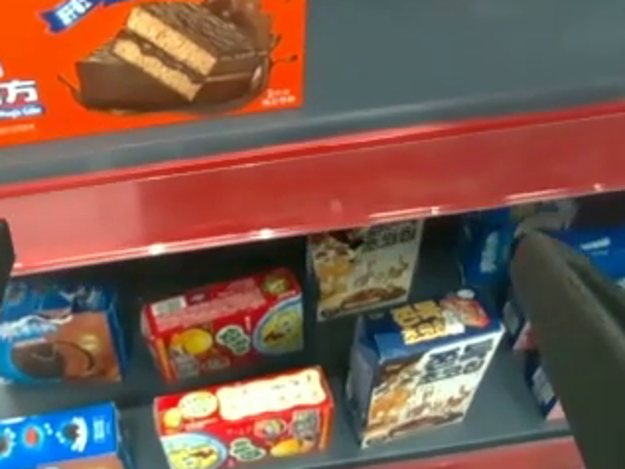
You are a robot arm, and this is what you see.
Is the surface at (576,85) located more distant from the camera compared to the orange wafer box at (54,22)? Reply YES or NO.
YES.
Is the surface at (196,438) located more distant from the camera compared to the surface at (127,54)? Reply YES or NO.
YES.
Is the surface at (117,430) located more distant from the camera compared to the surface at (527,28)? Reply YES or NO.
YES.
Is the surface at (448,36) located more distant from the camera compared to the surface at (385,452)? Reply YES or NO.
NO.
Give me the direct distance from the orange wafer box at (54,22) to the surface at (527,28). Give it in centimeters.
20.8
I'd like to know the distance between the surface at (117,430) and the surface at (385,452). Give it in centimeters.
22.7
